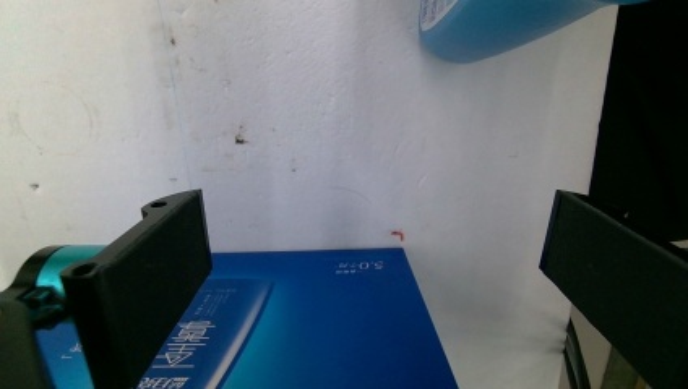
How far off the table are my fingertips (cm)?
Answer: 14.3
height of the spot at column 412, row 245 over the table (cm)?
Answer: 0.0
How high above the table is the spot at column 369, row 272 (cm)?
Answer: 3.8
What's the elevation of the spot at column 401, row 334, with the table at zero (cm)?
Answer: 10.1
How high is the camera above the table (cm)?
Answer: 24.9
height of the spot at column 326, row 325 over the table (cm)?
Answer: 9.3
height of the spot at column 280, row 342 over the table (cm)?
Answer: 10.5
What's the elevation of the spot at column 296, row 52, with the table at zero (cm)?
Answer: 0.0
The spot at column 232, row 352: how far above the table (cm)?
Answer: 11.1
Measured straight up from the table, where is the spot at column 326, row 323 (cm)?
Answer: 9.1
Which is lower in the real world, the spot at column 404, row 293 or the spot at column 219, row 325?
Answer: spot at column 404, row 293
